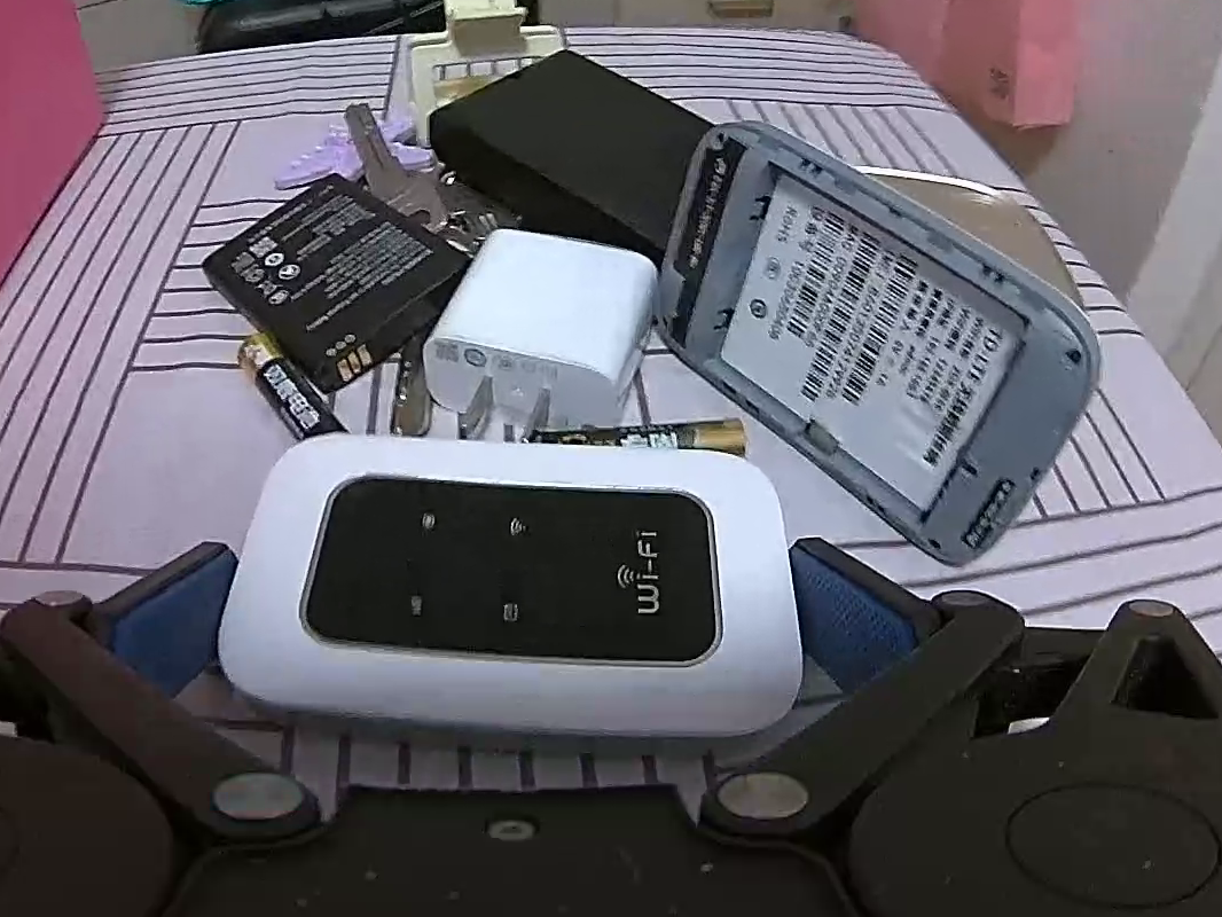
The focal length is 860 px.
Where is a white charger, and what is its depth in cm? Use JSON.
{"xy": [551, 321], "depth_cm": 18.0}
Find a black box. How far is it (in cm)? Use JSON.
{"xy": [580, 149], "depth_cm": 22.4}
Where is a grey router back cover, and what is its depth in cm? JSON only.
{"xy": [878, 344], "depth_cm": 15.7}
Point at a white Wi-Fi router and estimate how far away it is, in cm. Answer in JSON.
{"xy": [511, 585], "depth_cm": 14.0}
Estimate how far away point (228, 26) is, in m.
0.78
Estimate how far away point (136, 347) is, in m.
0.21
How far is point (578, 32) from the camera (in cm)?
34.7
